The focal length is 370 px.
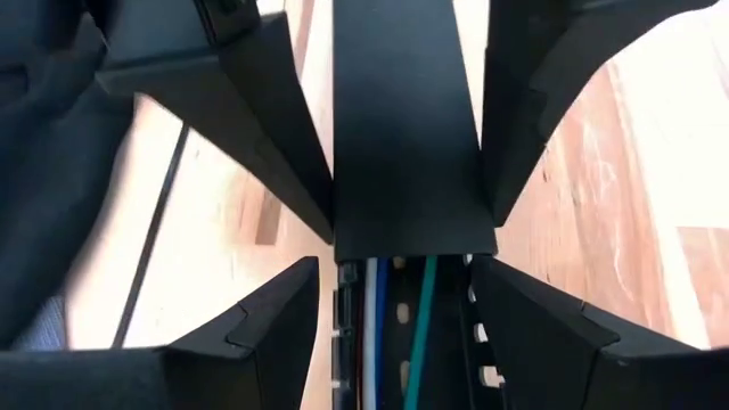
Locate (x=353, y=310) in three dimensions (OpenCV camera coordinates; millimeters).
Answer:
(-4, 31, 112)

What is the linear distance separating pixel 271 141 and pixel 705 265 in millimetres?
185

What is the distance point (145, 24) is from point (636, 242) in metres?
0.190

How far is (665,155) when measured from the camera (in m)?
0.176

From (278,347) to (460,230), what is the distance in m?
0.067

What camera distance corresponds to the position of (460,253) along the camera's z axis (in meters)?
0.111

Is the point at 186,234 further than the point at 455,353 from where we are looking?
Yes

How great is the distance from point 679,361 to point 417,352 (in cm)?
7.9

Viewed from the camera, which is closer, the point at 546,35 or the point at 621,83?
the point at 546,35

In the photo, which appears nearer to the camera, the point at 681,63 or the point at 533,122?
the point at 533,122

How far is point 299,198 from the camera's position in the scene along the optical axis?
105 millimetres

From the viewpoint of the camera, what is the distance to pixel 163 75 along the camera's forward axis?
0.068 metres

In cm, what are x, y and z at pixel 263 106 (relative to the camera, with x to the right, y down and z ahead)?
(-2.4, -2.3, 8.4)

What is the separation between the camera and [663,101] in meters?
0.187

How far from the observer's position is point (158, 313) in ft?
0.505

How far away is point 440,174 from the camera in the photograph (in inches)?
4.64

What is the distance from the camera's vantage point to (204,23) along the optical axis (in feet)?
0.213

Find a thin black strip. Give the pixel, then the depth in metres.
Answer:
(148, 245), 0.165 metres
